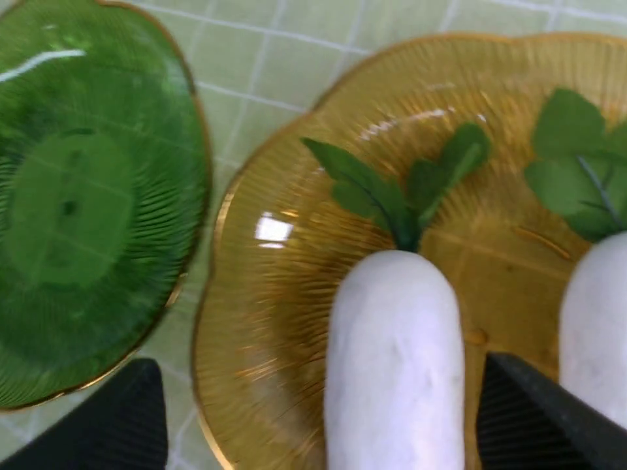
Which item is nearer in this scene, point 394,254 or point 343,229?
point 394,254

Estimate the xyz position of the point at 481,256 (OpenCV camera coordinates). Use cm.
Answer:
(7.4, 0.9, 26.4)

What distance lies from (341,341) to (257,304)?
0.062 m

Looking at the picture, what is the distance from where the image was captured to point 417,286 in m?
0.224

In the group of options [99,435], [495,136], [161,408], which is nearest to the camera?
[99,435]

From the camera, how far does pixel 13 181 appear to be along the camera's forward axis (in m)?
0.377

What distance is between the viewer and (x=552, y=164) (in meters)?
0.230

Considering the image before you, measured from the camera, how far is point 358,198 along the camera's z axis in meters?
0.266

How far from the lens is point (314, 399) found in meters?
0.274

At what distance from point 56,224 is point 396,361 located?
0.239 metres

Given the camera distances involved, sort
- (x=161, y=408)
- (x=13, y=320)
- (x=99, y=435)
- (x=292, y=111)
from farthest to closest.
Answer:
(x=13, y=320) > (x=292, y=111) > (x=161, y=408) > (x=99, y=435)

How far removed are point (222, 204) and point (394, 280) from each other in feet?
0.300

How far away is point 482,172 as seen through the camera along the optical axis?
0.855ft

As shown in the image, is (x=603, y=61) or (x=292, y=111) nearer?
(x=603, y=61)

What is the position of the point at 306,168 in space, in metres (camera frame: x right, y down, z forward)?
(-0.003, -0.031, 0.270)

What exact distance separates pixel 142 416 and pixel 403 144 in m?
0.183

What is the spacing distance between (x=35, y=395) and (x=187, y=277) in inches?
3.75

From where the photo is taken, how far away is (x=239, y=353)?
27.3 cm

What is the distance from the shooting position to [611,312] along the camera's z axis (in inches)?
7.55

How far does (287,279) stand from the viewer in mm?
281

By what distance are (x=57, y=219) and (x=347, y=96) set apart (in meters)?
0.203

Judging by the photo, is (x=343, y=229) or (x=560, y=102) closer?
(x=560, y=102)

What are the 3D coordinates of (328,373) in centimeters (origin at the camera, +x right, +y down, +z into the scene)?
(0.6, 5.5, 23.6)
